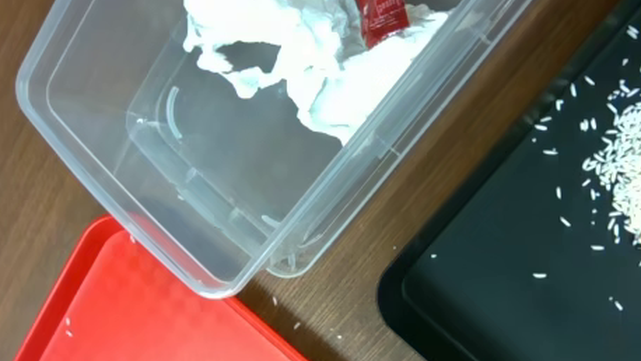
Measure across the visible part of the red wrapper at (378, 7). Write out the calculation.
Real size ~ 2.6 cm
Endpoints: (360, 12), (403, 2)
Apparent size = sqrt((403 - 360)**2 + (12 - 2)**2) = 44 px
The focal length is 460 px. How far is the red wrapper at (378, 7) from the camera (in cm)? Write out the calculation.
Distance = focal length * real size / apparent size = 460 * 2.6 / 44 = 27.2 cm
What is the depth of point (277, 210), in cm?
32.0
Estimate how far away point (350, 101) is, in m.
0.286
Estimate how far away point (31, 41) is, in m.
0.388
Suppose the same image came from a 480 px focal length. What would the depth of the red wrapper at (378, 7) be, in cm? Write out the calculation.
Distance = focal length * real size / apparent size = 480 * 2.6 / 44 = 28.4 cm
